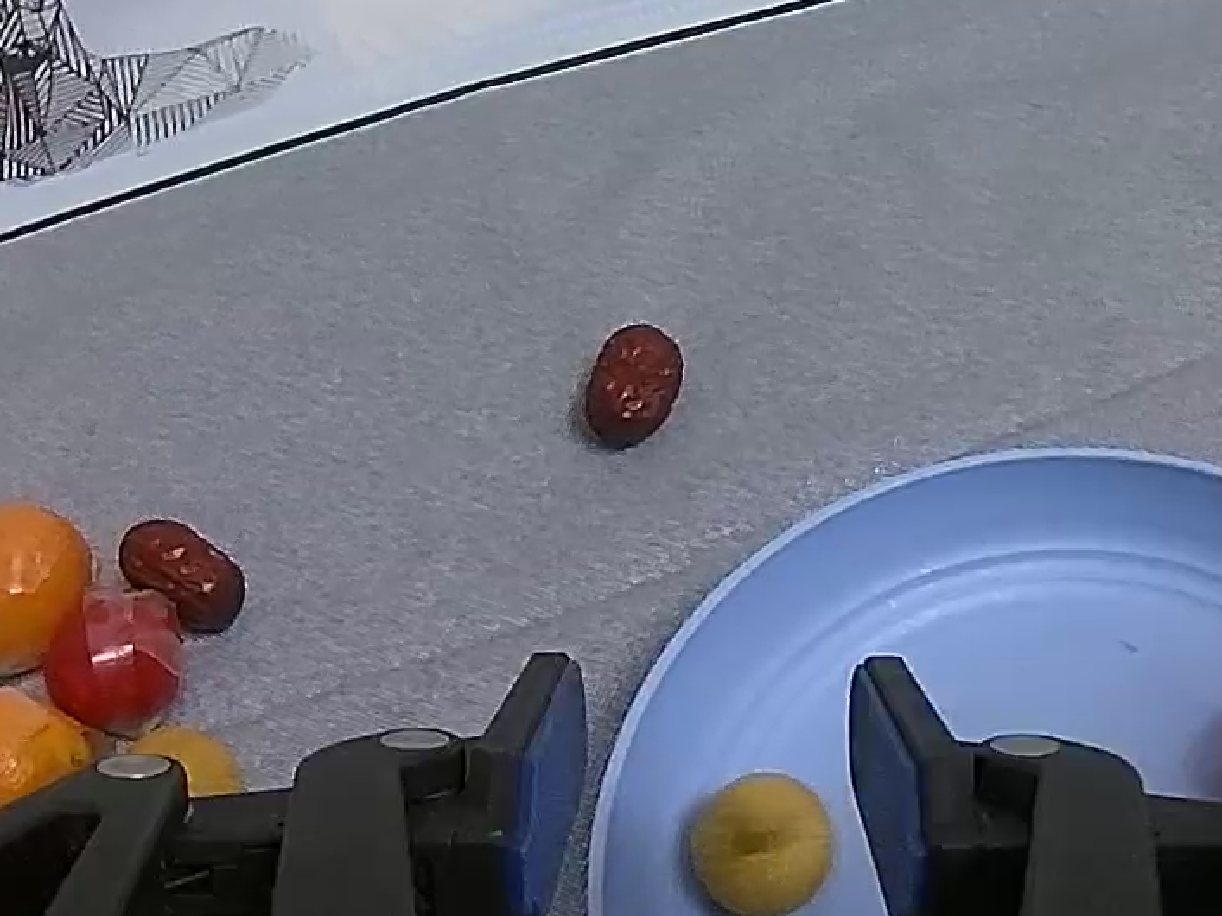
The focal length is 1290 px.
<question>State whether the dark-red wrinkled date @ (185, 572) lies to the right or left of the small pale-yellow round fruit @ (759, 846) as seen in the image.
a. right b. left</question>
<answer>b</answer>
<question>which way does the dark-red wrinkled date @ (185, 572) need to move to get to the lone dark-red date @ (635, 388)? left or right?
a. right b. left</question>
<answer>a</answer>
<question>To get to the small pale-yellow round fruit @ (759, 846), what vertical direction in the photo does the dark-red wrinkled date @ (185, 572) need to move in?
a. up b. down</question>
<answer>b</answer>
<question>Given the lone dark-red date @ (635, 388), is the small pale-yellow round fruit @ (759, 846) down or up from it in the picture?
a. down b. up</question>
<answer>a</answer>
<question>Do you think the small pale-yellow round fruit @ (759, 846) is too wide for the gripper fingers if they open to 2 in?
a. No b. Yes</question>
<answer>a</answer>
